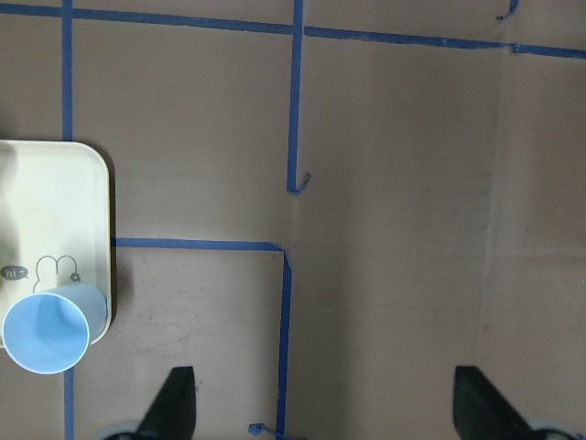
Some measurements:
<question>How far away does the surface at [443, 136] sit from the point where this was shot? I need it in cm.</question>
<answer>48.9</answer>
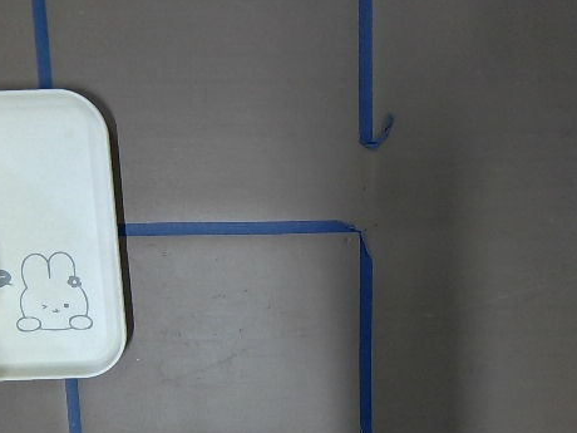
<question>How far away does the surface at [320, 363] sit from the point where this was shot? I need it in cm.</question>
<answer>47.1</answer>
